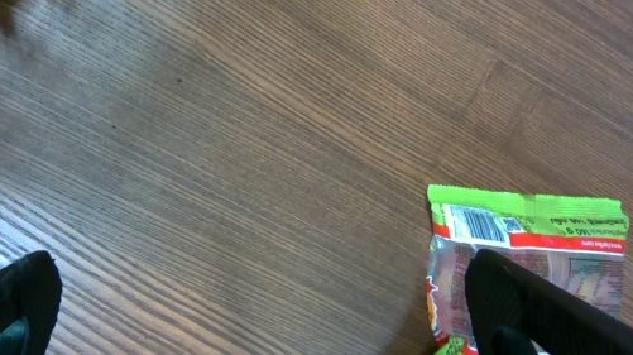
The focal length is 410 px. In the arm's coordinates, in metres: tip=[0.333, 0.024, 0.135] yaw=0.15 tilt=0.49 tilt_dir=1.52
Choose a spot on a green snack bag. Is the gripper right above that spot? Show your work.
Green snack bag: pixel (560, 234)
Where the gripper would land: (237, 192)
Error right in the picture ≈ 0.209 m
Error up in the picture ≈ -0.029 m
Picture right, in the arm's axes = (cos(yaw), sin(yaw)) = (cos(0.15), sin(0.15)) = (0.989, 0.149)
Picture up, in the arm's axes = (-sin(yaw), cos(yaw)) = (-0.149, 0.989)
Move = error right * picture right + error up * picture up = 0.209 * (0.989, 0.149) + (-0.029) * (-0.149, 0.989) = (0.211, 0.002) m
New position = tip + move = (0.333, 0.024) + (0.211, 0.002) = (0.544, 0.026) m
Distance to move = sqrt(0.211^2 + 0.002^2) = 0.211 m
Lined up (within 0.02 m)? 0.211 >= 0.02, so no
